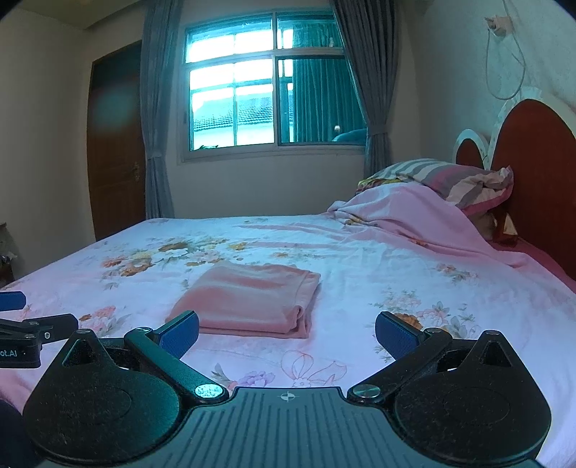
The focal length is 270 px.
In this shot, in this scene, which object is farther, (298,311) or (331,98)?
(331,98)

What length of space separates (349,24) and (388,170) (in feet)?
5.102

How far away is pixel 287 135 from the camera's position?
7.164 feet

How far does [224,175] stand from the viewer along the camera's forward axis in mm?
2151

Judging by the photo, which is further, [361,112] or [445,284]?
[361,112]

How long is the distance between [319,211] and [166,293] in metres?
1.720

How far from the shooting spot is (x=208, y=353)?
0.387 m

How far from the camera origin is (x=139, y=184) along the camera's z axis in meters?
2.167

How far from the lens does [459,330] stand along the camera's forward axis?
0.398m

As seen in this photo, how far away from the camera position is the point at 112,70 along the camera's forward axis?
74.03 inches

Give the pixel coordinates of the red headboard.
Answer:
(532, 173)

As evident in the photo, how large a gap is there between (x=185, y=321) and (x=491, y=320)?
546 mm

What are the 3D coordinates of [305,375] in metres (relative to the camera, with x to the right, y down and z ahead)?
(0.022, 0.170, 0.335)

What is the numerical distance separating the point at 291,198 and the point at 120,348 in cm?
212.9

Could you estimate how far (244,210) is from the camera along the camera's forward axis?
2204 millimetres

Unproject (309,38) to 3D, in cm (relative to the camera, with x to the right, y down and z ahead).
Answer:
(18.7, -193.0, 188.7)

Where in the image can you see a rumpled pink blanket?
(414, 212)

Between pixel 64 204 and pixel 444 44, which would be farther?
pixel 64 204

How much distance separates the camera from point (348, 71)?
6.258 ft
